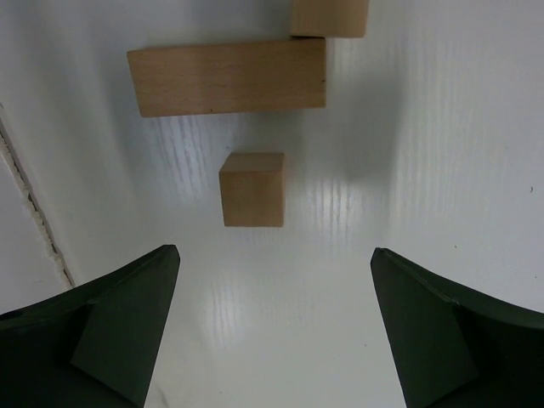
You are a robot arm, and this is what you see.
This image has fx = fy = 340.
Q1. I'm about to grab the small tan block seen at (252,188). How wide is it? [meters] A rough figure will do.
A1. 0.03 m

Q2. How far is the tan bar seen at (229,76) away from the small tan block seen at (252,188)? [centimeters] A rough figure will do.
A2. 5 cm

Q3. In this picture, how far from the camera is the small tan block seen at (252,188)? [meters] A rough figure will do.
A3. 0.16 m

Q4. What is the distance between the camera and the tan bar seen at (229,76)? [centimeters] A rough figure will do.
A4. 15 cm

